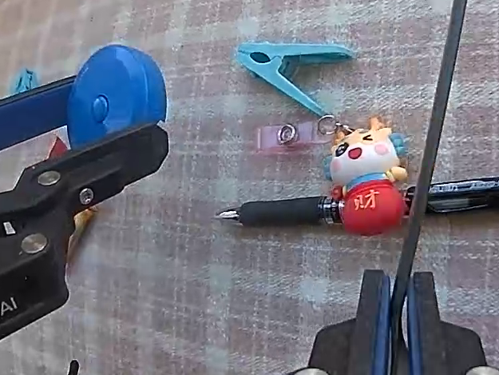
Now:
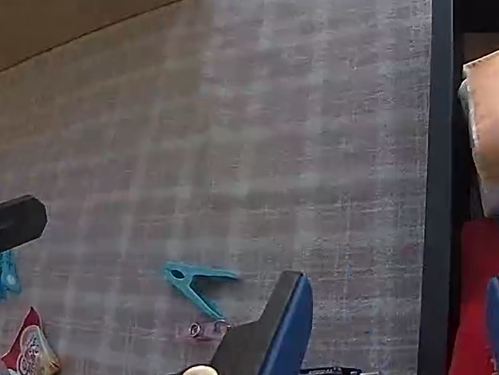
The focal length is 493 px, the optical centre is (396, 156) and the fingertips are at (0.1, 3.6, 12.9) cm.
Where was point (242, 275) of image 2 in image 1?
[355, 51]
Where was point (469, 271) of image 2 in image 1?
out of view
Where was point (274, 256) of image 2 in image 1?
[402, 25]
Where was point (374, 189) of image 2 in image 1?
out of view
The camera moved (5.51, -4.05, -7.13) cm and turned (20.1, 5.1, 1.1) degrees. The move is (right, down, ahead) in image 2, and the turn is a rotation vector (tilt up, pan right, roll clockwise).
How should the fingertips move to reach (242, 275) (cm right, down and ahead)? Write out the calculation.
Same point in image 1: (355, 51)
Lens distortion: too large to triangulate
Estimated depth: about 27.5 cm
Right of the camera: about -9.1 cm
Down from the camera: about 7.0 cm
Offset = (right, down, depth) - fingertips = (-9.1, 7.0, 27.5) - (0.1, 3.6, 12.9) = (-9.2, 3.4, 14.6) cm
Is that point where the fingertips would close? no
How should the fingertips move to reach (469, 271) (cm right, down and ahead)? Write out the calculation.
Same point in image 1: out of view, so can't triangulate
Estimated depth: about 20.8 cm
Right of the camera: about 3.2 cm
Down from the camera: about 5.0 cm
Offset = (right, down, depth) - fingertips = (3.2, 5.0, 20.8) - (0.1, 3.6, 12.9) = (3.1, 1.4, 7.9) cm
Is that point where the fingertips would close? no
